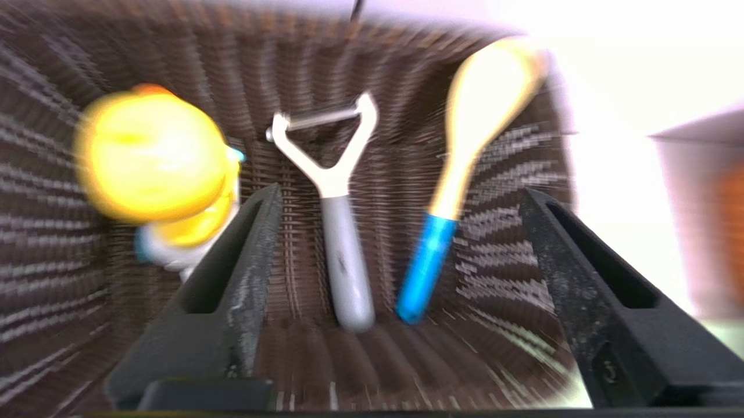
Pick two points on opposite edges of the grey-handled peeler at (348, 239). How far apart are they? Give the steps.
Real size ~ 15.0 cm
Edge pixels: (319, 111), (369, 327)
Size in the image = sqrt((369 - 319)**2 + (327 - 111)**2) = 222 px
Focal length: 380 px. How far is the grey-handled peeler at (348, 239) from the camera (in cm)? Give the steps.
Depth = focal length * real size / size in the image = 380 * 15.0 / 222 = 25.7 cm
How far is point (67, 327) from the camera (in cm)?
19.8
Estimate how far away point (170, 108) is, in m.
0.159
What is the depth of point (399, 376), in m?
0.186
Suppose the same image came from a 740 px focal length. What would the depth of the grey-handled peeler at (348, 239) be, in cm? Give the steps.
Depth = focal length * real size / size in the image = 740 * 15.0 / 222 = 50.0 cm
